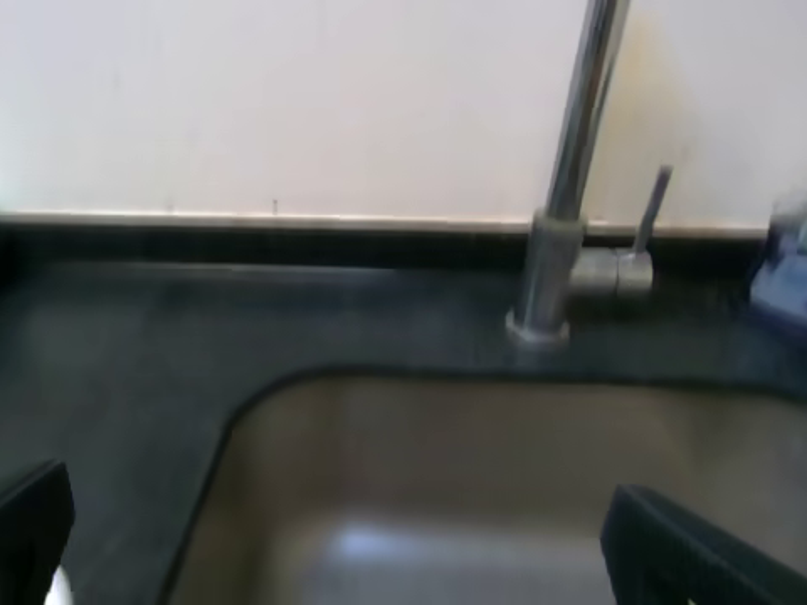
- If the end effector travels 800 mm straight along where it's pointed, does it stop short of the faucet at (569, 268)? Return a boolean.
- false
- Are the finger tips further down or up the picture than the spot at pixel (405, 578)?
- up
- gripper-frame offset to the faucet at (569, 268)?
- right by 176 mm; down by 101 mm; forward by 330 mm
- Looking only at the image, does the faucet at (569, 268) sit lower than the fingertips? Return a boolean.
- false
